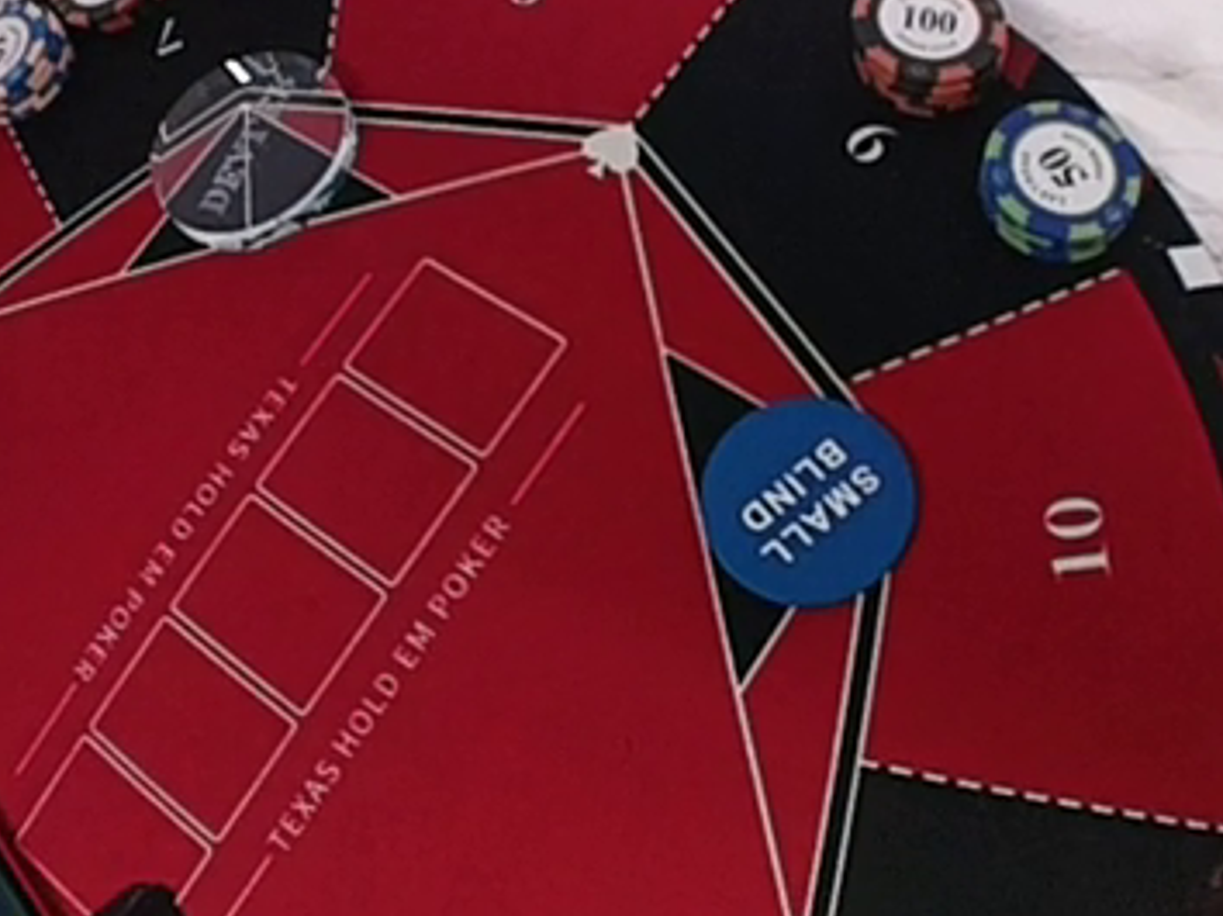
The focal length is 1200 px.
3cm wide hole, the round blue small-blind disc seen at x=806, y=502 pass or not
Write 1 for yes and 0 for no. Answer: 0
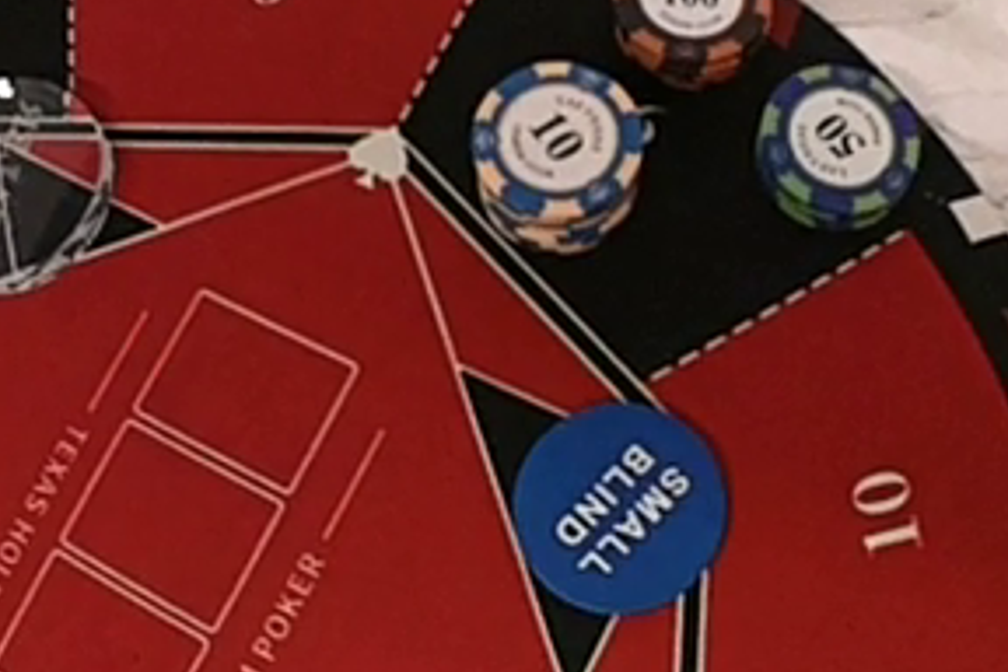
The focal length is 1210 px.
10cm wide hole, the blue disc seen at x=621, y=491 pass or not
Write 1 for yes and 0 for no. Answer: 1
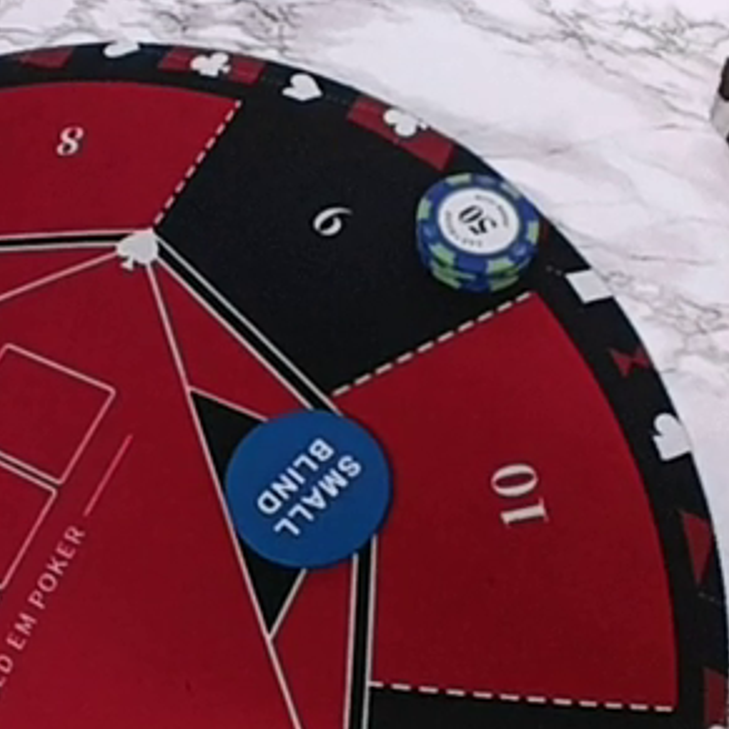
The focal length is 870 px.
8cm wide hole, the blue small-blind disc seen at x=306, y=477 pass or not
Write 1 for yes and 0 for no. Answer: 1
